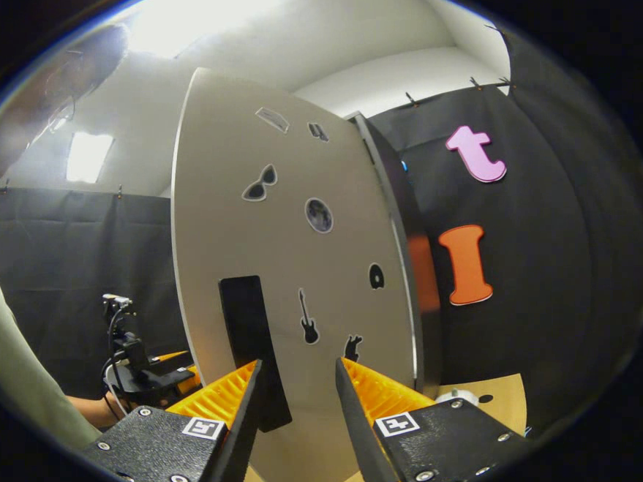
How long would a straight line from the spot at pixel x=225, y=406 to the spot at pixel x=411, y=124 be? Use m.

The actual distance between the spot at pixel x=225, y=406 and the spot at pixel x=411, y=124 is close to 1.020 m.

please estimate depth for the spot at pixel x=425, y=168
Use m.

From the lens, the spot at pixel x=425, y=168 is about 0.743 m away.

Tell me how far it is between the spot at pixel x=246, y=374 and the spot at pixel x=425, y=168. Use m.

The straight-line distance between the spot at pixel x=246, y=374 and the spot at pixel x=425, y=168 is 0.849 m.

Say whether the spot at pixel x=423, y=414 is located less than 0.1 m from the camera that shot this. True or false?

True

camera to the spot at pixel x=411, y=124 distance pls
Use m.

The spot at pixel x=411, y=124 lies at roughly 0.780 m from the camera.

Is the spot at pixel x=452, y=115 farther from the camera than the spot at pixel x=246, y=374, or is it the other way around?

Given the spot at pixel x=452, y=115 and the spot at pixel x=246, y=374, the farther one from the lens is the spot at pixel x=452, y=115.

